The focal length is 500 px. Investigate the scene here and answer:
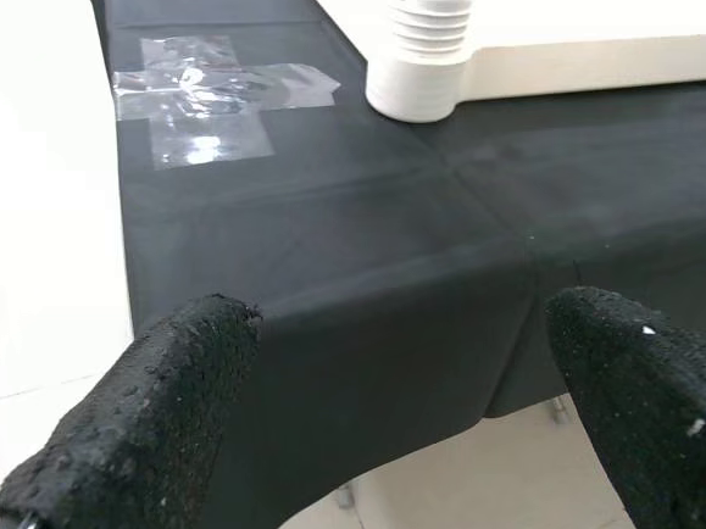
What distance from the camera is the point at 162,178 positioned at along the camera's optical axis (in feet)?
0.70

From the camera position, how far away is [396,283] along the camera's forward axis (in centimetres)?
18.0

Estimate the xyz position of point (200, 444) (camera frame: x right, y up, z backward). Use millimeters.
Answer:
(-23, -27, -73)

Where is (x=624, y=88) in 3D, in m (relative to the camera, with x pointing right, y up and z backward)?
(0.175, 0.114, -0.316)

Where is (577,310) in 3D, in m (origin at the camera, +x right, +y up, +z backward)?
(0.042, -0.009, -0.091)

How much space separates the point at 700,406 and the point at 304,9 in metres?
0.38

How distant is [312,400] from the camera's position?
0.18 metres

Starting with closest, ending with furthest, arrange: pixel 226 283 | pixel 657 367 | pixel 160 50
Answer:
pixel 657 367 < pixel 226 283 < pixel 160 50

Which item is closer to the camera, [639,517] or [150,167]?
[639,517]

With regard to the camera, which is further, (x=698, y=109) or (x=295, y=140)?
(x=698, y=109)

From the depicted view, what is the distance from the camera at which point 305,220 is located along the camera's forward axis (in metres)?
0.20

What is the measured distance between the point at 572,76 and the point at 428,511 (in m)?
0.77

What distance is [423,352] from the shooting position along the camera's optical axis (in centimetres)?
19.4

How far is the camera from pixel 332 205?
0.683ft

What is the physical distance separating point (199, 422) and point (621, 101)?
0.32 metres

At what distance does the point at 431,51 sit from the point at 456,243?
0.308ft

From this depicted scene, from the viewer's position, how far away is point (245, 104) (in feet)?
0.86

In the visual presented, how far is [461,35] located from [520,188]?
76 millimetres

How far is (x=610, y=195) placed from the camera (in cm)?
23.1

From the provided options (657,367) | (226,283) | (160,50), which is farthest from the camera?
(160,50)

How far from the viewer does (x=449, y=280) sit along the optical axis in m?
0.18

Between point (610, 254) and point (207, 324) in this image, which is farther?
point (610, 254)
